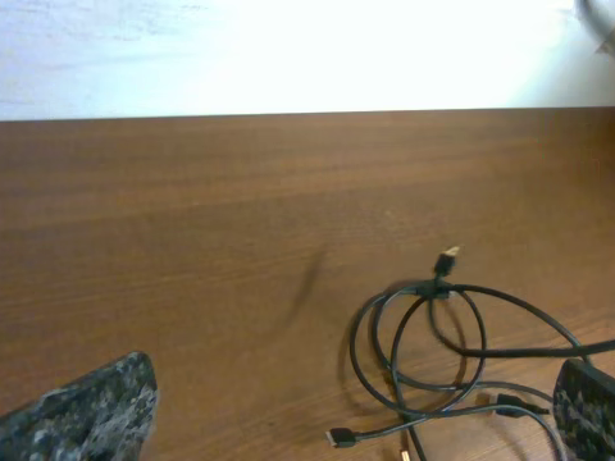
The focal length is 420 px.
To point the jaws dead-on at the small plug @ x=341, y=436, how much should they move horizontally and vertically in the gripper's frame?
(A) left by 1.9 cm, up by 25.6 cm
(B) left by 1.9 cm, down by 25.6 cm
(B) left by 1.9 cm, down by 25.6 cm
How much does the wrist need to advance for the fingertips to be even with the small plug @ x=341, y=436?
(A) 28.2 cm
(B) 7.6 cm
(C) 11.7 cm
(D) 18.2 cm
(D) 18.2 cm
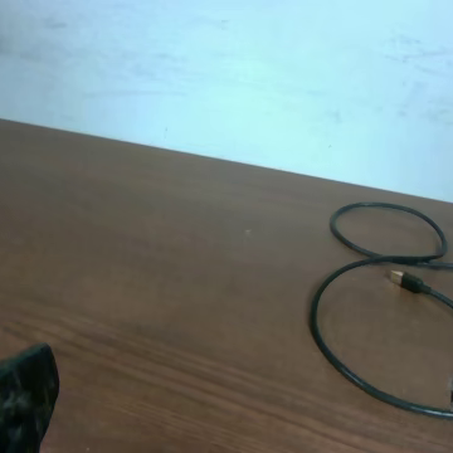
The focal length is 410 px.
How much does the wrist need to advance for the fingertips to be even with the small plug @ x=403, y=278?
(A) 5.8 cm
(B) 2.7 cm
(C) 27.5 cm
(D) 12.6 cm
(C) 27.5 cm
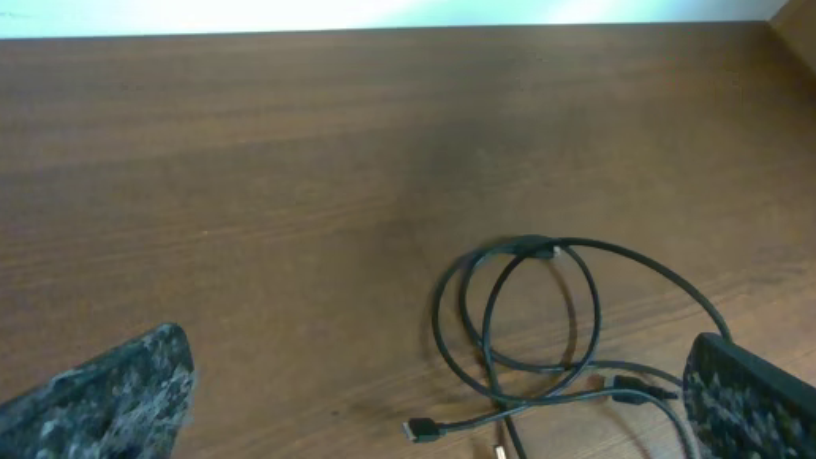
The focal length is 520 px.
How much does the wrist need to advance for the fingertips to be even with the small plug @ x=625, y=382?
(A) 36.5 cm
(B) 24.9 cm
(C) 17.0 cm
(B) 24.9 cm
